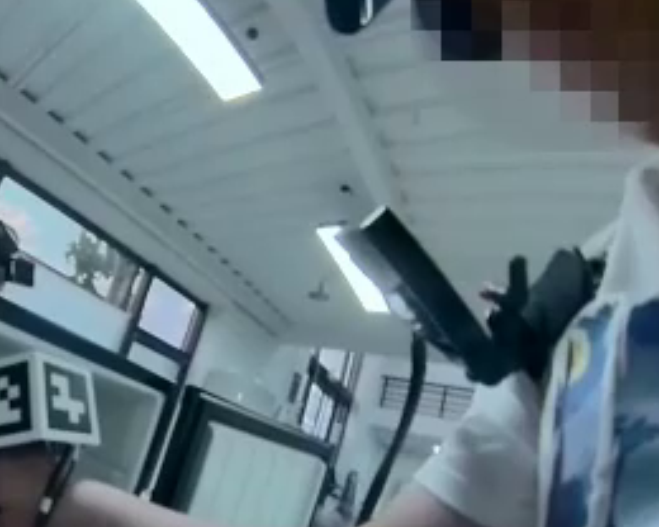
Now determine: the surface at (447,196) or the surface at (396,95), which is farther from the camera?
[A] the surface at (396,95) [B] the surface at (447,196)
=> B
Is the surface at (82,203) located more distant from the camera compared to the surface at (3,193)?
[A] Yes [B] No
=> A
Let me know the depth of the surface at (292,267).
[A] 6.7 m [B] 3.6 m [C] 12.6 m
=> B
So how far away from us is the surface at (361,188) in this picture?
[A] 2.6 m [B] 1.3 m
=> A
